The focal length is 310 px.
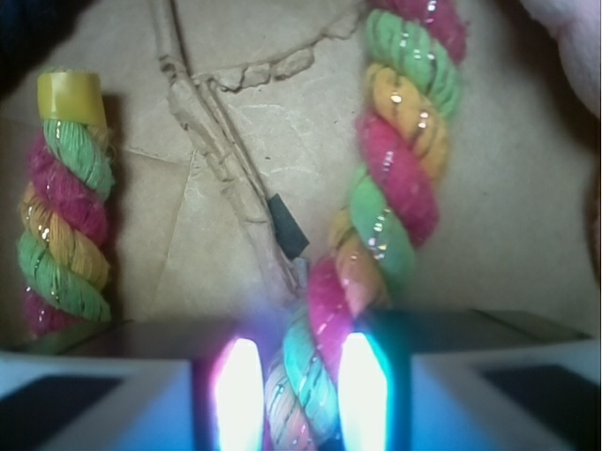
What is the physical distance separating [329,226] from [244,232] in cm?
2.0

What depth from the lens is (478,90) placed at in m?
0.065

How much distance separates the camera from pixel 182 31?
7.5 cm

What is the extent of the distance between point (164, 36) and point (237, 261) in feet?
0.191

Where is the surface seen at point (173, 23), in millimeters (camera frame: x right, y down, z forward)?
(-28, -52, 74)

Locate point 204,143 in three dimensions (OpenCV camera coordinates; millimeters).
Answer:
(-20, -21, 74)

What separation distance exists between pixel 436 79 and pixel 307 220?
40 mm

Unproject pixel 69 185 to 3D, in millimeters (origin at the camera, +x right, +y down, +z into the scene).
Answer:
(-49, -10, 68)

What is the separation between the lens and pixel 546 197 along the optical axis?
0.064 metres

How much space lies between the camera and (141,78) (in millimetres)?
76

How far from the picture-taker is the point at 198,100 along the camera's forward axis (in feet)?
0.238

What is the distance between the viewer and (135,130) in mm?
77

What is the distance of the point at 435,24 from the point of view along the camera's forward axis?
0.060m

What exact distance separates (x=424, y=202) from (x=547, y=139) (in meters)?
0.033

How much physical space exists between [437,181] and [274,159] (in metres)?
0.037

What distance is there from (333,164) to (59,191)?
0.063m

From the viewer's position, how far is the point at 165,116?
7.6 cm

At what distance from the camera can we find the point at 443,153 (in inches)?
2.48
